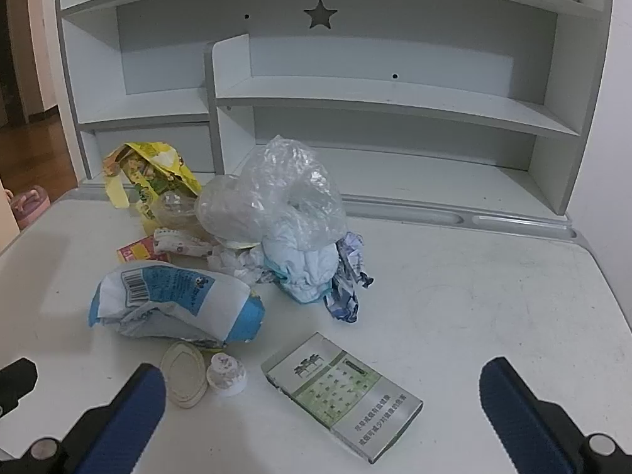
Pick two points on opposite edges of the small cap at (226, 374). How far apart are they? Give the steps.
Real span ~ 3.1 cm
Edge pixels: (207, 366), (246, 383)
Span in the image = sqrt((246 - 207)**2 + (383 - 366)**2) = 43 px
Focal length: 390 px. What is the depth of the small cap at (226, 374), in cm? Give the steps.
Distance = focal length * real span / span in the image = 390 * 3.1 / 43 = 28.1 cm
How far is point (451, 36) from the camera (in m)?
0.495
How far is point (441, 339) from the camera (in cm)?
31.6
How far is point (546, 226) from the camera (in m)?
0.461
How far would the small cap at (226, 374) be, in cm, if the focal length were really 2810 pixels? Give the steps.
Distance = focal length * real span / span in the image = 2810 * 3.1 / 43 = 202.6 cm
